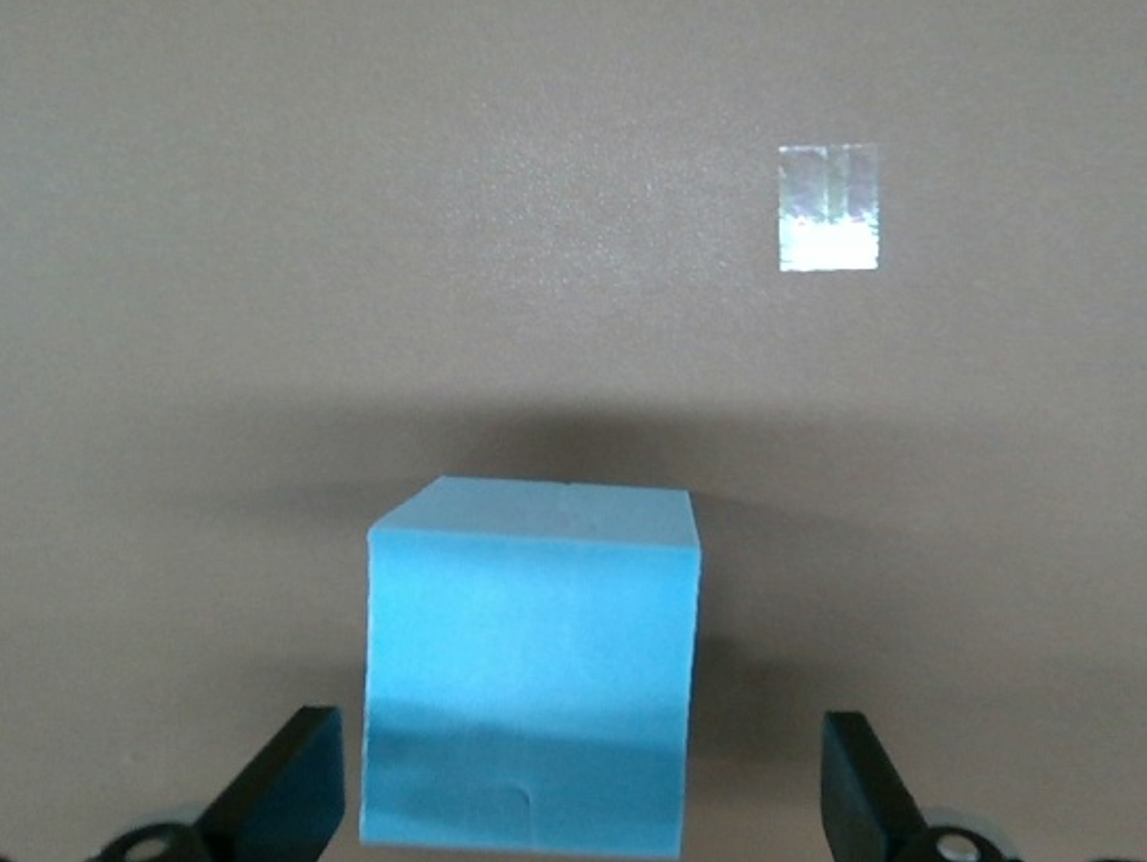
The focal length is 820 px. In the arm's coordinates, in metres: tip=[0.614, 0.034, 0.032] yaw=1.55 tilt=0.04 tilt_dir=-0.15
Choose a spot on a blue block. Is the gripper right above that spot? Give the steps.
Blue block: pixel (534, 604)
Spot straight below the gripper: (585, 727)
Error right in the image ≈ -0.008 m
Error up in the image ≈ 0.032 m
Image right, in the arm's axes = (cos(yaw), sin(yaw)) = (cos(1.55), sin(1.55)) = (0.021, 1.000)
Image up, in the arm's axes = (-sin(yaw), cos(yaw)) = (-1.000, 0.021)
Move = error right × image right + error up × image up = -0.008 × (0.021, 1.000) + 0.032 × (-1.000, 0.021) = (-0.032, -0.007) m
Goal = tip + move = (0.614, 0.034) + (-0.032, -0.007) = (0.582, 0.027) m
Length of the move = √((-0.032)² + (-0.007)²) = 0.033 m
Lined up (within 0.02 m)? 0.033 ≥ 0.02, so no
